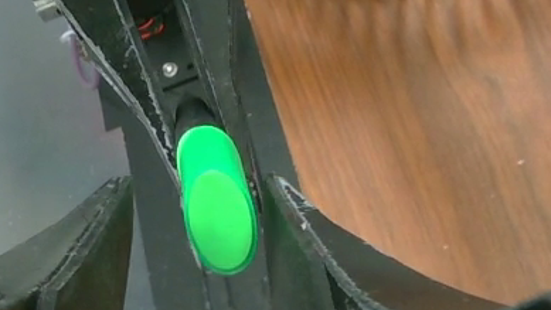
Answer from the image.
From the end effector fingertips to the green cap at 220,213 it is 1.2 inches.
